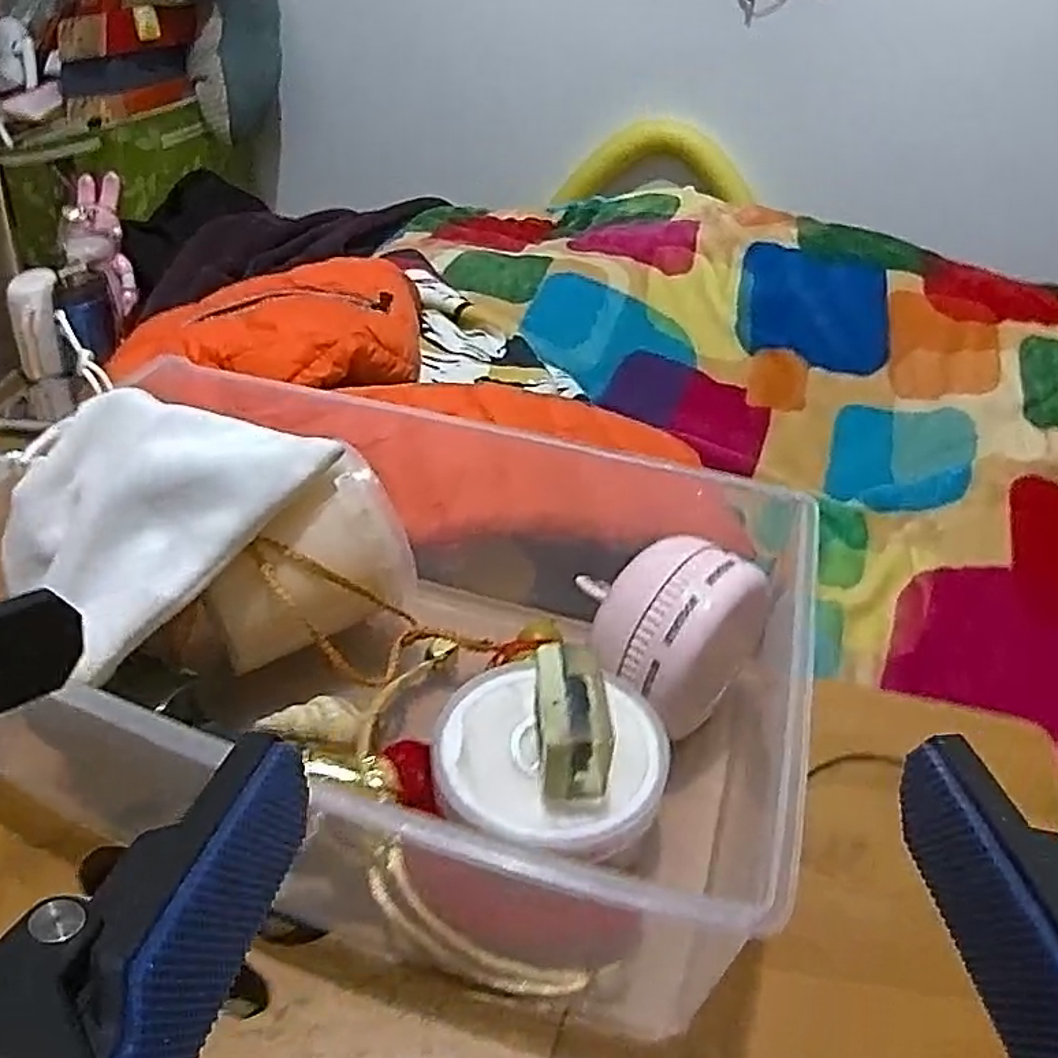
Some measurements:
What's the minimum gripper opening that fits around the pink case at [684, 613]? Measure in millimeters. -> 47 mm
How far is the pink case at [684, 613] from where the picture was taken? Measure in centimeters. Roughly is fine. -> 23 cm
